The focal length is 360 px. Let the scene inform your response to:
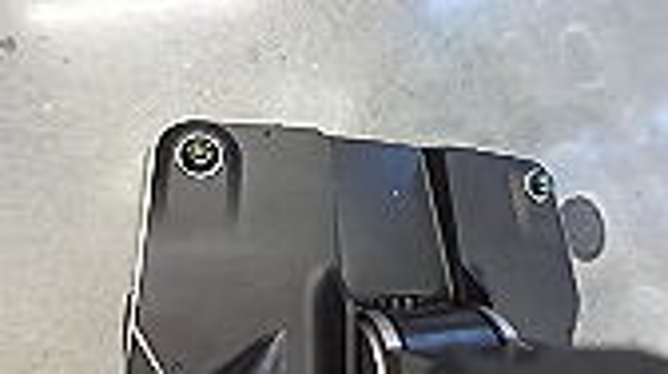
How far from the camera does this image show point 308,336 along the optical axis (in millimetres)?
413

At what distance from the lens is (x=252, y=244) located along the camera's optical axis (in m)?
0.431

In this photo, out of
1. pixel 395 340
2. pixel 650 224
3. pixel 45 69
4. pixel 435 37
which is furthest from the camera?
pixel 650 224

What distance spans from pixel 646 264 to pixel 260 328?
130.2 centimetres

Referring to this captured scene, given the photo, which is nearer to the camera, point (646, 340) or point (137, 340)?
point (137, 340)

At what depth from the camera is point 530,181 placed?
613 millimetres

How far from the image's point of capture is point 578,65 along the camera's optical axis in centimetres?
118.0

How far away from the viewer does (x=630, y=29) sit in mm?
1316

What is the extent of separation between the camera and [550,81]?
1.123 meters

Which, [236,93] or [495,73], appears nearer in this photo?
[236,93]

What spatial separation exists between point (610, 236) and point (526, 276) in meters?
0.767

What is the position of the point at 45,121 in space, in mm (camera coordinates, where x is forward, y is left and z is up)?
(653, 522, 119)

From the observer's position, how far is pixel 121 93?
699 mm

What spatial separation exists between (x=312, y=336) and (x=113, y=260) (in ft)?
1.469

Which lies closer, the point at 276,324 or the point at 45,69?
the point at 276,324

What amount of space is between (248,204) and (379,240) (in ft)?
0.648

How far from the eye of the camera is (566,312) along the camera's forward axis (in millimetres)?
582

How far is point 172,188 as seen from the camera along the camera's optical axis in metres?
0.416

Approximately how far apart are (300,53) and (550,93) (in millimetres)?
794

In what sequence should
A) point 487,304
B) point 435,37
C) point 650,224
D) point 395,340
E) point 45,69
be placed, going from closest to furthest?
point 395,340 < point 487,304 < point 45,69 < point 435,37 < point 650,224

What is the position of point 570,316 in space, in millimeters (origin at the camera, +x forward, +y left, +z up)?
(585, -383, -210)

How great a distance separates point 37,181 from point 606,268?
1.435 m

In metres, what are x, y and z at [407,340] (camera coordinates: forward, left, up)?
(0.373, -0.076, -0.158)
